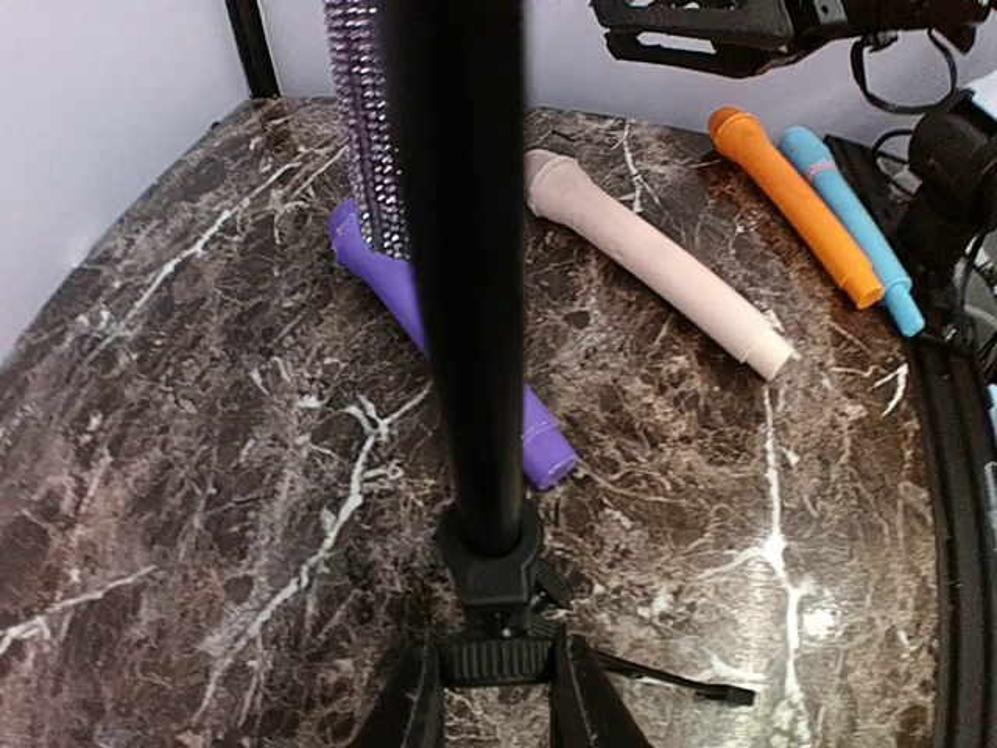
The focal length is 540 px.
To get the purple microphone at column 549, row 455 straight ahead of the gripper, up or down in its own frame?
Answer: The gripper should go down.
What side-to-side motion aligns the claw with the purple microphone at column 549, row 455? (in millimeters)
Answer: 26 millimeters right or so.
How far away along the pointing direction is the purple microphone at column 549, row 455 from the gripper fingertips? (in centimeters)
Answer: Close to 14.8 centimeters.
